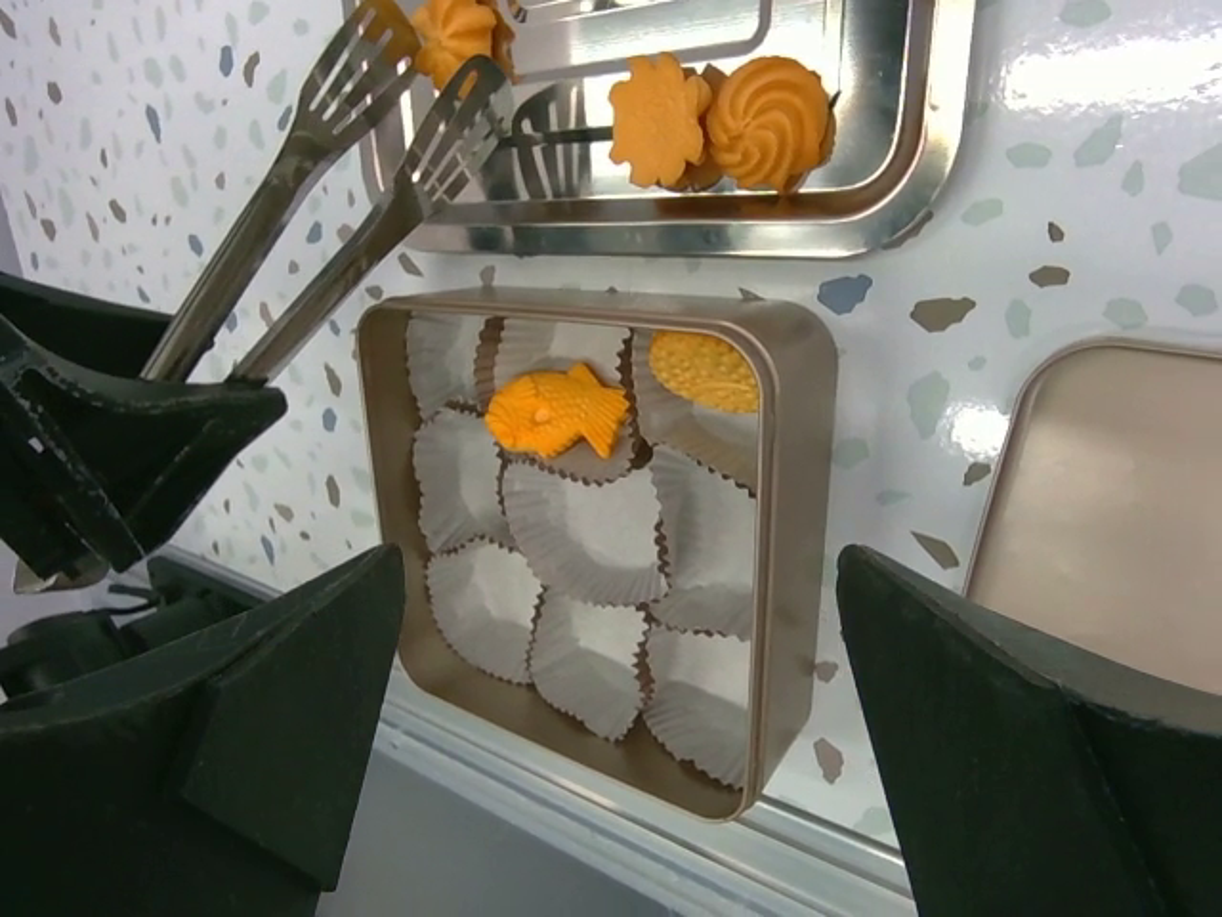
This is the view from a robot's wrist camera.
To tow the fish-shaped orange cookie at (548, 409) farther from the swirl at (770, 113), which way should the robot drag it, left or right?
left
If a laser pointer's dot moved from the swirl at (770, 113) to the fish-shaped orange cookie at (548, 409) on a screen displaying this picture, would it travel right or left?
left
If the photo were a map with north at the top, would the swirl at (770, 113) be north of the fish-shaped orange cookie at (548, 409)?
yes
